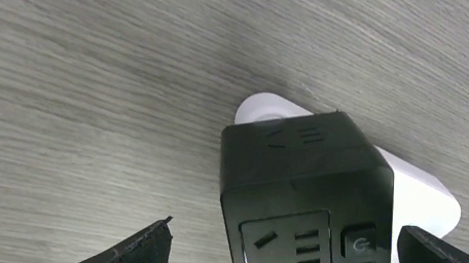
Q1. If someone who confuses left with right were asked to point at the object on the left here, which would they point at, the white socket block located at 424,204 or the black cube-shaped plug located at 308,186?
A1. the white socket block

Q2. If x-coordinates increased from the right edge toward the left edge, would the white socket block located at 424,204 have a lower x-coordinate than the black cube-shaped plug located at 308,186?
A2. yes

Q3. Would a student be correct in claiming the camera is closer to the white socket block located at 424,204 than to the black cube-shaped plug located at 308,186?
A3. no

